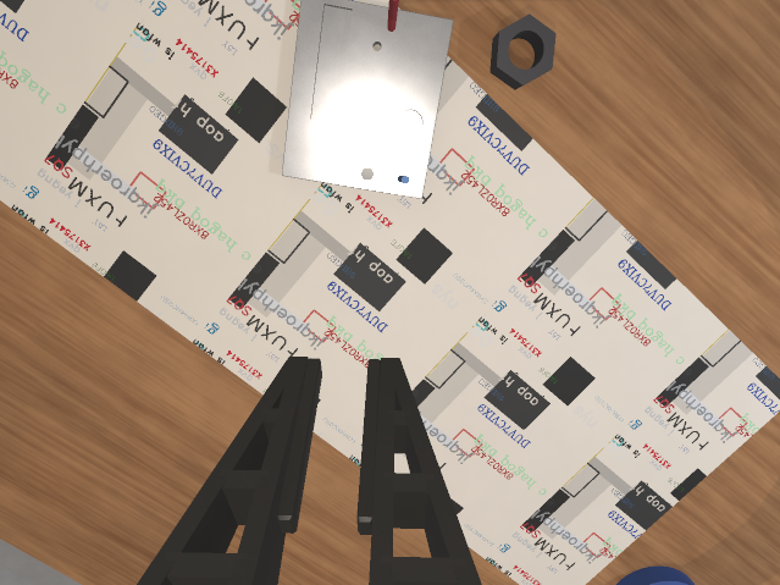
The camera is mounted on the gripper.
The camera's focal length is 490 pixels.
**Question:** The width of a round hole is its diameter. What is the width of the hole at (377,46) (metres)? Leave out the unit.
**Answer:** 0.006

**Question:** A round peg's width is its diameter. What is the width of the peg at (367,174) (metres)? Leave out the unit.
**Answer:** 0.009

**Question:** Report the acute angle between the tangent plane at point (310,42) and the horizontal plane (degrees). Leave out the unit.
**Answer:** 0

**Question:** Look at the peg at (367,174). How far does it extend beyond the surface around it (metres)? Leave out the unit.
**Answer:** 0.009

